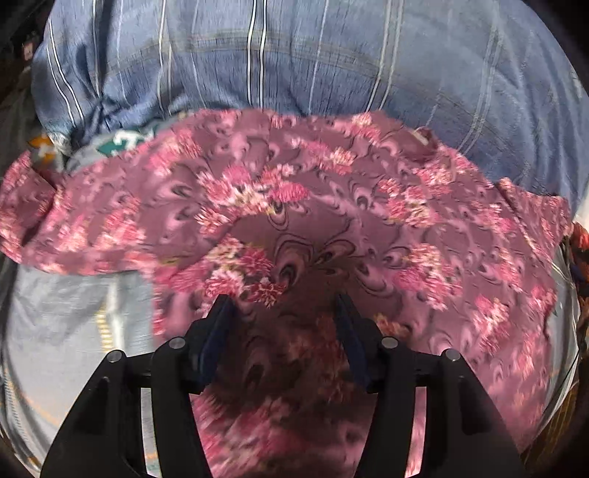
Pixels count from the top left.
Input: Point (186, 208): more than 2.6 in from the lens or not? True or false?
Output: True.
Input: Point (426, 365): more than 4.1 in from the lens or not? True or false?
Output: False.
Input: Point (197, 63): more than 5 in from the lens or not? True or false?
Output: True.
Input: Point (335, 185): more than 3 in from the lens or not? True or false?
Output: True.
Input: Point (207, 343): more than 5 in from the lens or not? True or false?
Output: False.
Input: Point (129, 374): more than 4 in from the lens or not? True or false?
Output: False.
